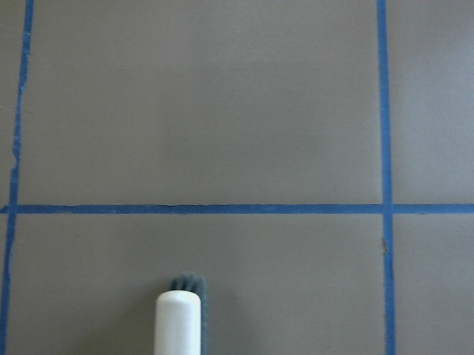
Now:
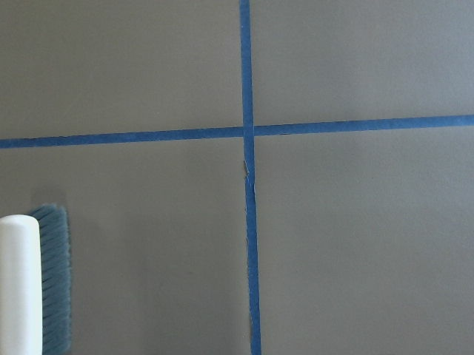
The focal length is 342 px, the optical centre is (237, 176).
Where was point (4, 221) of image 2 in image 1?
[168, 298]
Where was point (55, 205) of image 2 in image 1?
[195, 274]
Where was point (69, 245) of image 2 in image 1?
[207, 316]
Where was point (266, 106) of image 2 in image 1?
[404, 186]
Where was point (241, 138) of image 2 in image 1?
[380, 215]
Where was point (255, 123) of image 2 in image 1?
[393, 202]
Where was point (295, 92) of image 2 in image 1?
[432, 174]
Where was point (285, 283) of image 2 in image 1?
out of view
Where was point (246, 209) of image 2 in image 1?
[384, 285]
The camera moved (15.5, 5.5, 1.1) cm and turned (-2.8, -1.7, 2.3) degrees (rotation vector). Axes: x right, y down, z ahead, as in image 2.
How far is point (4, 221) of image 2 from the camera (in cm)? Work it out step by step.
In image 1: (168, 298)
Lens distortion: small
Without the rotation = (168, 298) rotated by (2.8, 1.7, -2.3) degrees = (184, 281)
Disparity in x = 184 - 4 = 180 px
Pixels from centre = 184 - 237 = -53 px
Depth = (focal length * move right - pixels from centre * move ahead) / disparity = (342 * 15.5 - (-53) * 1.1) / 180 = (5301 - (-58.3)) / 180 = 5359.3 / 180 = 29.8 cm
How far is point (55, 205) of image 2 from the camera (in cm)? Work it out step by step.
In image 1: (195, 274)
Lens distortion: small
Without the rotation = (195, 274) rotated by (2.8, 1.7, -2.3) degrees = (209, 257)
Disparity in x = 209 - 55 = 154 px
Pixels from centre = 209 - 237 = -28 px
Depth = (focal length * move right - pixels from centre * move ahead) / disparity = (342 * 15.5 - (-28) * 1.1) / 154 = (5301 - (-30.8)) / 154 = 5331.8 / 154 = 34.6 cm
